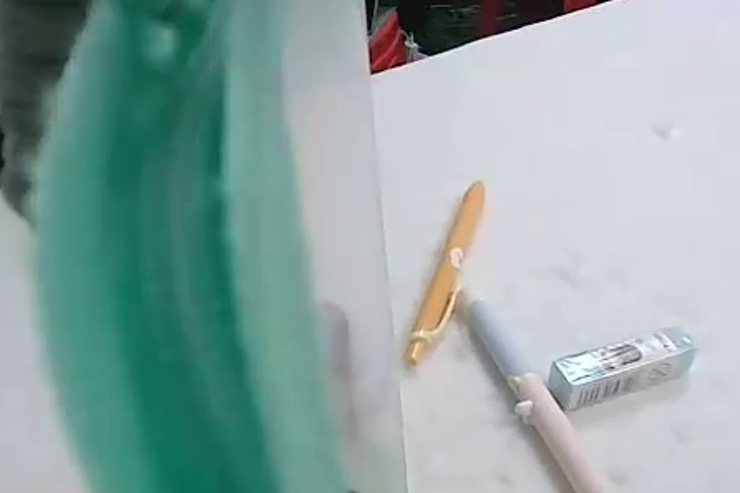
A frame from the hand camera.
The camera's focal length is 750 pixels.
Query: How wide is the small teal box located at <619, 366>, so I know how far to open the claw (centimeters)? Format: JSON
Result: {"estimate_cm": 2.0}
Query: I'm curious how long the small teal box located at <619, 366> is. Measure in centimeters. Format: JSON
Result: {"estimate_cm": 6.1}
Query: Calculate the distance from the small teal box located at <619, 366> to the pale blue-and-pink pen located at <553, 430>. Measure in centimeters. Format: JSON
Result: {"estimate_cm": 4.1}
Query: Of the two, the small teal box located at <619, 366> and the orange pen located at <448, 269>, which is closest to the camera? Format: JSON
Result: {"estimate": "small teal box"}
